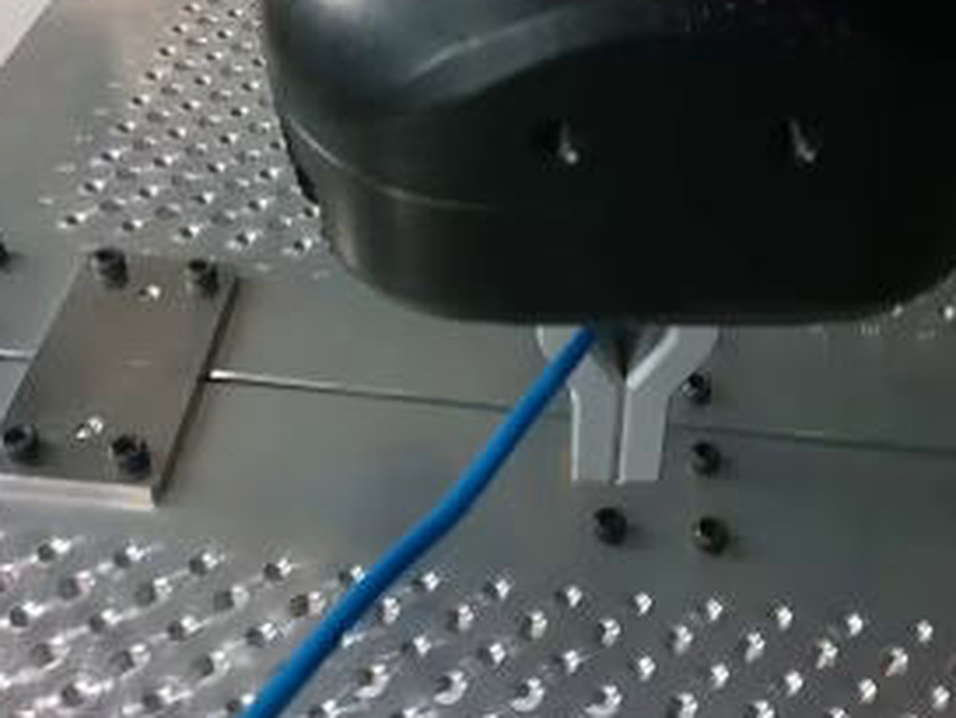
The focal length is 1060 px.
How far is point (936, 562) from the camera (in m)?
0.319
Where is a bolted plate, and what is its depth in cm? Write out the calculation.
Position in the image: (106, 383)
Endpoints: (36, 354), (193, 413)
Span in the image = sqrt((193 - 36)^2 + (413 - 354)^2) = 168 px
Real span: about 5.4 cm
Depth = focal length * real span / span in the image = 1060 * 5.4 / 168 = 34.1 cm
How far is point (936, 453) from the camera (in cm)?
35.1
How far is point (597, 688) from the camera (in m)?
0.278
